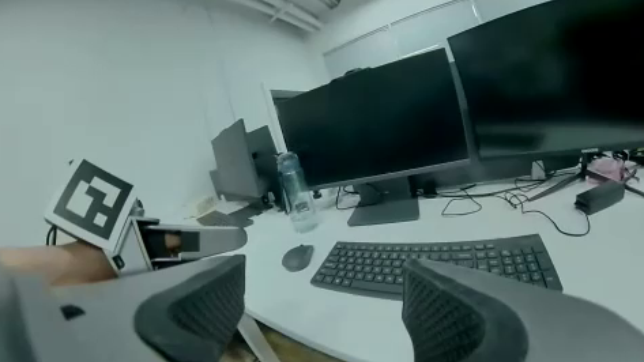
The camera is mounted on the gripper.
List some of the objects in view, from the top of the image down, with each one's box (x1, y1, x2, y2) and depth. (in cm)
black computer monitor: [276, 49, 470, 197], 54.2 cm
black computer monitor: [212, 120, 267, 200], 91.7 cm
black computer monitor: [246, 125, 285, 210], 127.8 cm
clear water bottle: [278, 152, 317, 233], 62.3 cm
black keyboard: [312, 234, 562, 299], 36.1 cm
black computer mouse: [282, 245, 315, 272], 45.2 cm

